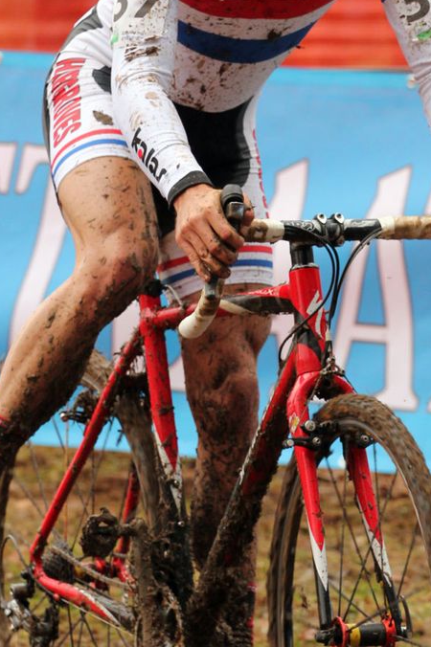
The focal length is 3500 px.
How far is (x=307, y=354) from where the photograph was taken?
8.21 m

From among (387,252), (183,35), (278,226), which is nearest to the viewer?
(278,226)

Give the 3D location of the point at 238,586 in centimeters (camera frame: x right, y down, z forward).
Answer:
(6, 68, 903)

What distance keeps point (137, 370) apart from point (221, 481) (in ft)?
1.37

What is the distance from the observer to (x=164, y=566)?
29.8 ft

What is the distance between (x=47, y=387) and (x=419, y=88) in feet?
3.98

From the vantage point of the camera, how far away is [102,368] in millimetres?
9995

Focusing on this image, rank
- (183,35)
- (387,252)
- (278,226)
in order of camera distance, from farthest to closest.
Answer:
(387,252)
(183,35)
(278,226)

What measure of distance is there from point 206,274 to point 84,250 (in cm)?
117

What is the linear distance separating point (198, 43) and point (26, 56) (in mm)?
6088

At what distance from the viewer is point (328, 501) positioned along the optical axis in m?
14.1

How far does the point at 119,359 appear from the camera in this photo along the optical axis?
9541mm

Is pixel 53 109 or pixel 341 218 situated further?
pixel 53 109

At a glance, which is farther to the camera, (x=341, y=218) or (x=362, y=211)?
(x=362, y=211)

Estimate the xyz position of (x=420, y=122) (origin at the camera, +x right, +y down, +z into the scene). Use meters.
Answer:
(0.84, -0.82, 14.27)

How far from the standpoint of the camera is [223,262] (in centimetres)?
751

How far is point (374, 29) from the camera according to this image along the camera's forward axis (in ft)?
53.4

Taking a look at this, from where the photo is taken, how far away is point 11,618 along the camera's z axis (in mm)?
10171

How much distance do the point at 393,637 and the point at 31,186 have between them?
7.39 m

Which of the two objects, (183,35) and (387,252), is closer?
(183,35)

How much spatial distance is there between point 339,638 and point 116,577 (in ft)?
5.38

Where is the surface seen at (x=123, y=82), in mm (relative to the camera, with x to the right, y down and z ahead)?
(-222, -579, 8397)

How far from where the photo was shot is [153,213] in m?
8.85
